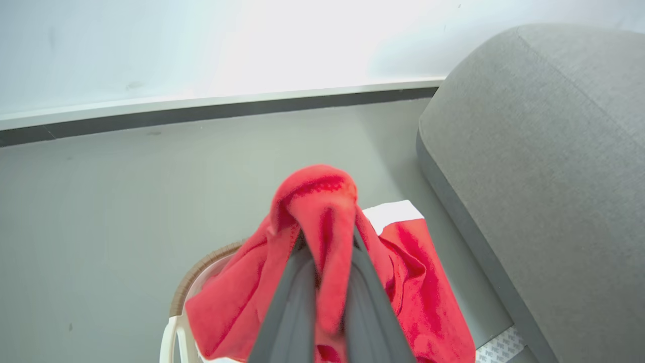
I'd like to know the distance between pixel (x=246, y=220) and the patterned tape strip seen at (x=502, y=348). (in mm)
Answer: 531 millimetres
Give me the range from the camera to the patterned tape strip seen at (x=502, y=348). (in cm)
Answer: 43.3 centimetres
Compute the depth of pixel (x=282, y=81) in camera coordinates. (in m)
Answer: 0.561 metres
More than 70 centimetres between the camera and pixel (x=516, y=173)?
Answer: No
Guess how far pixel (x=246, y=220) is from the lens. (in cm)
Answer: 47.0 centimetres
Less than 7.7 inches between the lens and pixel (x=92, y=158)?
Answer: No
